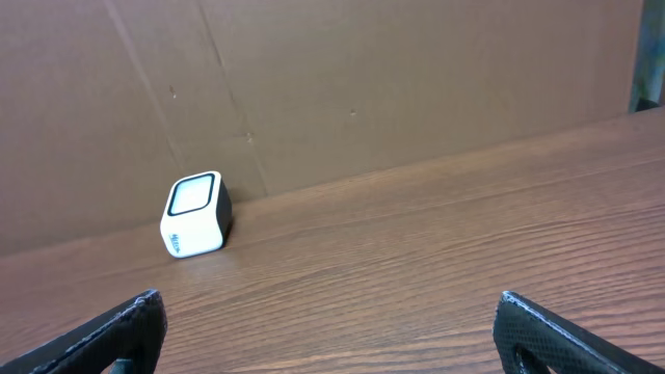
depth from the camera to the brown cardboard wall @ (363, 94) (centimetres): 58
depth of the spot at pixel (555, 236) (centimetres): 36
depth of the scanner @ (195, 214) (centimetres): 50
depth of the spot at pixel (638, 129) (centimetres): 53
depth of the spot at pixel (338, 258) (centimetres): 43
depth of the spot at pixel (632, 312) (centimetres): 27
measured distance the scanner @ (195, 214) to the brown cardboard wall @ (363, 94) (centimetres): 34
